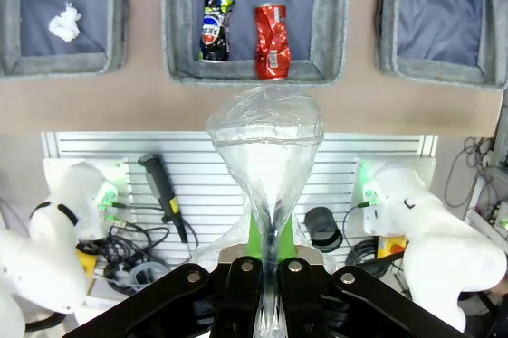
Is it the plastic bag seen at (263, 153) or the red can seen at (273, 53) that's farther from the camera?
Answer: Measured from the camera, the farther of the plastic bag seen at (263, 153) and the red can seen at (273, 53) is the red can.
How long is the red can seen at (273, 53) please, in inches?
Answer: Tip to tip, the red can seen at (273, 53) measures about 4.9 inches.
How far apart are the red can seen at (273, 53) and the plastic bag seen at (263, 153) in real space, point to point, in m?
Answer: The distance from the red can seen at (273, 53) to the plastic bag seen at (263, 153) is 0.412 meters.
